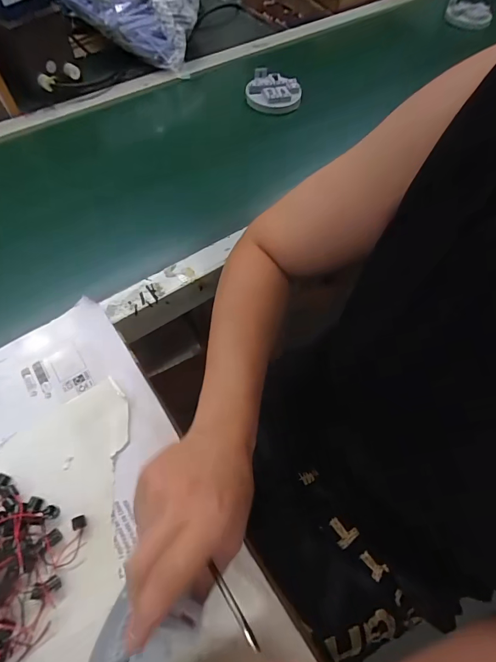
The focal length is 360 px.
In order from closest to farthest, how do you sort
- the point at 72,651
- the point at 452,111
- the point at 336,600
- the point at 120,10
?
1. the point at 452,111
2. the point at 72,651
3. the point at 336,600
4. the point at 120,10

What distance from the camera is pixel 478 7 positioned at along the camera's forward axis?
0.882m

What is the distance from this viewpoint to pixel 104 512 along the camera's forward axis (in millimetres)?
336

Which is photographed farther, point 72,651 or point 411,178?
point 72,651

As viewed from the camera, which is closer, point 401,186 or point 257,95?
point 401,186

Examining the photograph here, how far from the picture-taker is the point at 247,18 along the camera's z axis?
36.13 inches

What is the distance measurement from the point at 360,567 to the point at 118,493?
11.34 inches

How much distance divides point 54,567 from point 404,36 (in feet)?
4.404

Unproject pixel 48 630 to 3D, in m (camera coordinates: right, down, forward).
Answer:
(-0.162, 0.242, 0.291)

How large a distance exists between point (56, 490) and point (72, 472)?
20 mm

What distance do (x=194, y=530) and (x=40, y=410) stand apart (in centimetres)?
24.3

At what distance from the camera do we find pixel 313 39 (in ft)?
2.816

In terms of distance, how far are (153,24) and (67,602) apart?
34.35 inches

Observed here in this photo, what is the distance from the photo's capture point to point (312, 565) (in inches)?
16.69

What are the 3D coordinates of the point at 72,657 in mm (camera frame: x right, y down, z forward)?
(-139, 258, 285)

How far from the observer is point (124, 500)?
1.122 ft

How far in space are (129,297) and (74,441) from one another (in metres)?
0.180

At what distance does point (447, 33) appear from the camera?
35.45 inches

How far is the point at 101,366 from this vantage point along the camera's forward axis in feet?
1.305

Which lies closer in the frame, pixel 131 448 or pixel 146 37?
pixel 131 448

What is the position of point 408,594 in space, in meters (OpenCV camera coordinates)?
(0.181, 0.298, 0.415)

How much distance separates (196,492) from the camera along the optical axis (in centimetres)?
24.5

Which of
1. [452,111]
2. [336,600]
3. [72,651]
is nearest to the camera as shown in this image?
[452,111]
